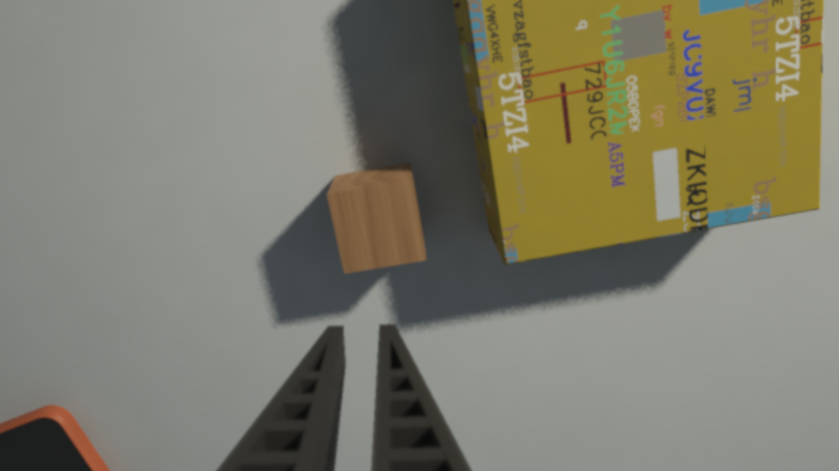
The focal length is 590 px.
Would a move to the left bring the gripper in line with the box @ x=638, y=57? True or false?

false

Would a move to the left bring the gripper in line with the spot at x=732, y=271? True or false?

false

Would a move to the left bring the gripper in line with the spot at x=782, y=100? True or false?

false

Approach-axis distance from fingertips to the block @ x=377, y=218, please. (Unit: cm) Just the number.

8.3

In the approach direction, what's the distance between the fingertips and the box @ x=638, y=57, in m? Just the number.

0.074

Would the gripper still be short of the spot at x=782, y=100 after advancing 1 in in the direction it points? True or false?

true

